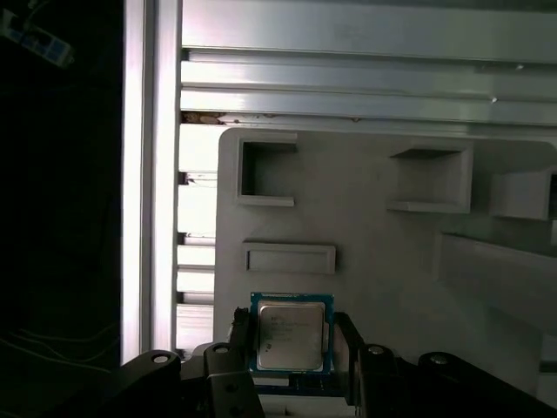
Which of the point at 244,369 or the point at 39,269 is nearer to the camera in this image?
the point at 244,369

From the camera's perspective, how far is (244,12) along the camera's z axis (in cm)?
22.0

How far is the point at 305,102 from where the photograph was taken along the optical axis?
0.737 feet

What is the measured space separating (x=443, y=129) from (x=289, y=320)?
0.537ft

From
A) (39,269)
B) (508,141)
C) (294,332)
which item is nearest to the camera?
(294,332)

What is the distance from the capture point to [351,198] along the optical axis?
0.721 feet

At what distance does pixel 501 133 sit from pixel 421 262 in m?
0.101

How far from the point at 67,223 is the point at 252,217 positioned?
3.482 feet

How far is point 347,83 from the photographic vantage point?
224 mm

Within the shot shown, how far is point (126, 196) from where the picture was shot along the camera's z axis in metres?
0.226

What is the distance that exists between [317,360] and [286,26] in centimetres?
19.9

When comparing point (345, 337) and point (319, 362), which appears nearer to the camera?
point (345, 337)

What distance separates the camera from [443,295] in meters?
0.224

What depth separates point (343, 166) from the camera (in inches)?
8.61

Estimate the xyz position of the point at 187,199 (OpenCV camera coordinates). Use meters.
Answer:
(-0.059, -0.010, 0.228)

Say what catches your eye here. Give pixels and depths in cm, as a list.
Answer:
- grey moulded fixture tray (392, 261): 22.3 cm
- small square silvery-topped cpu (291, 331): 15.4 cm

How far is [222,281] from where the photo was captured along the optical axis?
0.223m

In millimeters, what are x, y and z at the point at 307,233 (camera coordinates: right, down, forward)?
(20, 12, 222)
